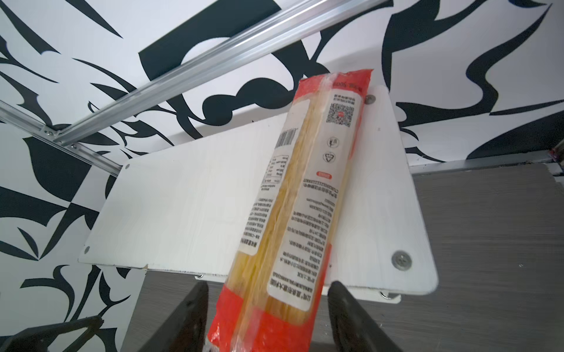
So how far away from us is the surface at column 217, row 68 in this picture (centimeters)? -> Approximately 33.9 centimeters.
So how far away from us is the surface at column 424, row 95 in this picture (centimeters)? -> Approximately 35.8 centimeters.
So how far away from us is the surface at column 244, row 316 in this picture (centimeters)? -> Approximately 14.3 centimeters.
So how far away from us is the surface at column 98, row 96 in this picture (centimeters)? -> Approximately 45.0 centimeters.
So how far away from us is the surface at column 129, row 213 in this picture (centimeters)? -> Approximately 33.9 centimeters.
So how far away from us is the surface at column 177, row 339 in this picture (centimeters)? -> Approximately 6.3 centimeters.
